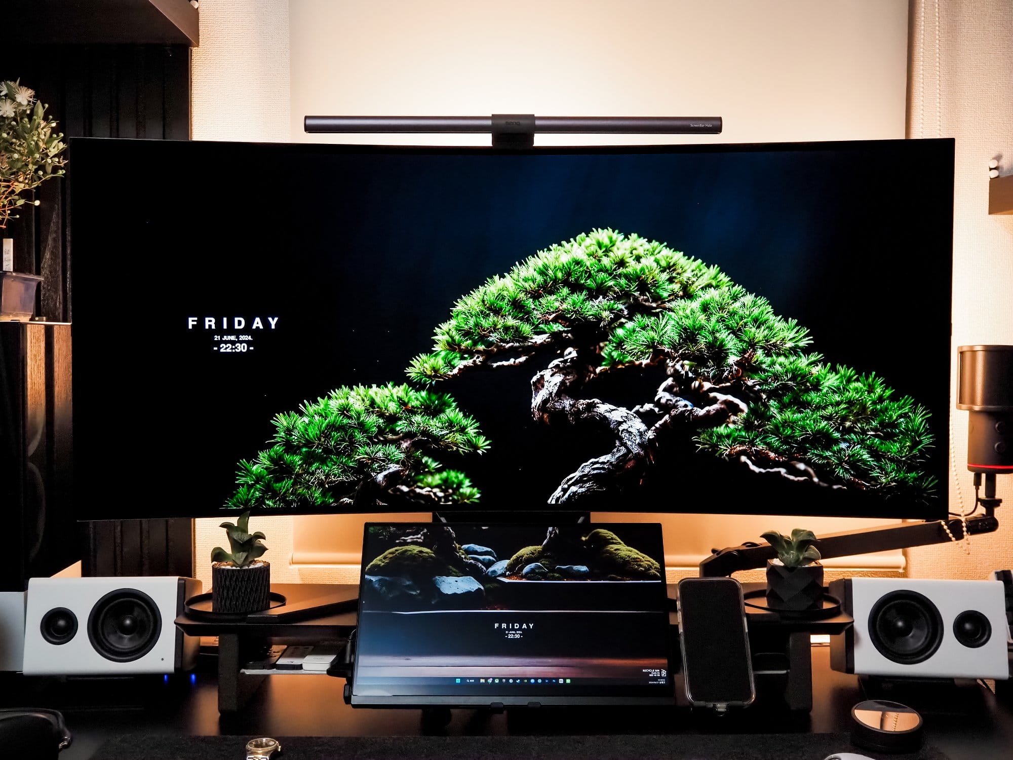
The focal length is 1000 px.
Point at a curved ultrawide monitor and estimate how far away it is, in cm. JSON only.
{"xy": [513, 328], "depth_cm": 114.3}
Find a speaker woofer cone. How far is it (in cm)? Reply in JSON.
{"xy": [905, 627], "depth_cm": 112.6}
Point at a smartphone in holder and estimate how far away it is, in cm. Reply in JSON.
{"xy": [714, 643], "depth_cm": 107.1}
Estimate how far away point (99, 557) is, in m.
1.355
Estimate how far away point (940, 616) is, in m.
1.113
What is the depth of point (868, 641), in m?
1.115
